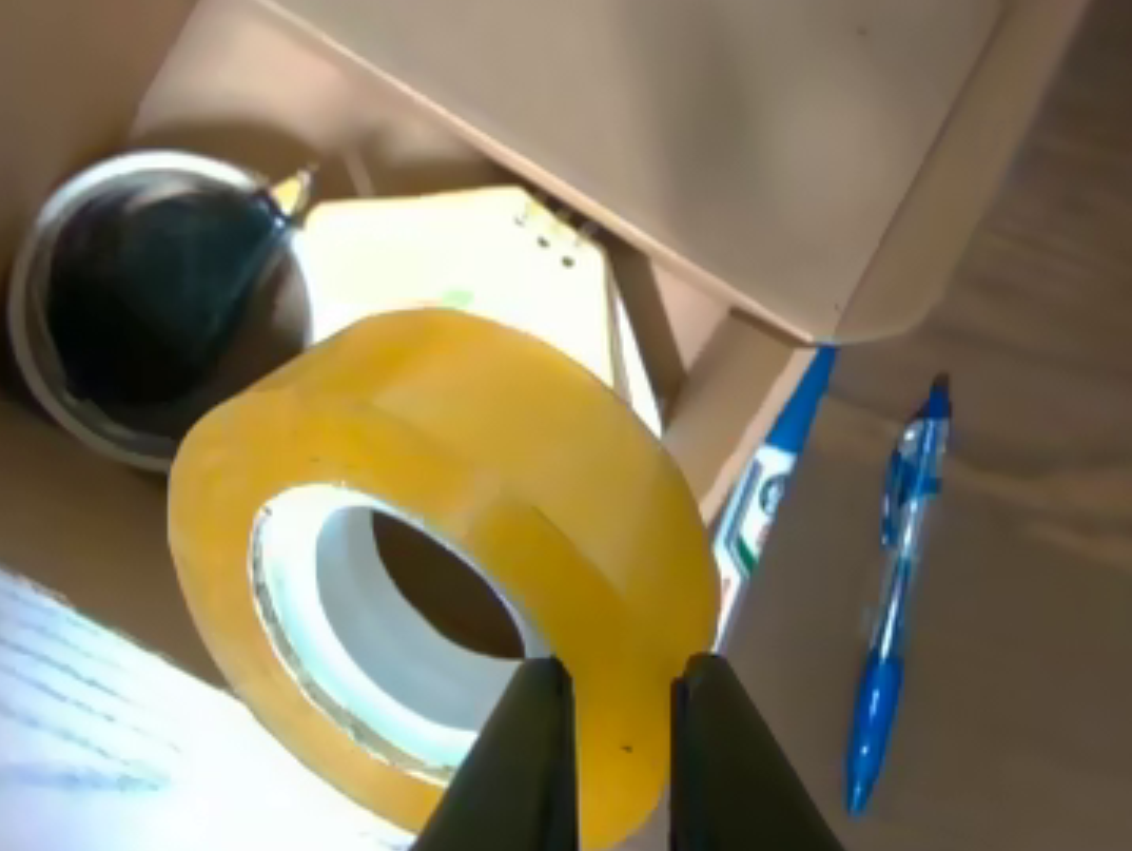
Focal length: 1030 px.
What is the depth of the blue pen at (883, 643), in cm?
33.8
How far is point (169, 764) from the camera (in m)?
0.332
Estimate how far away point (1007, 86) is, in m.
0.212
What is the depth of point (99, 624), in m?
0.222
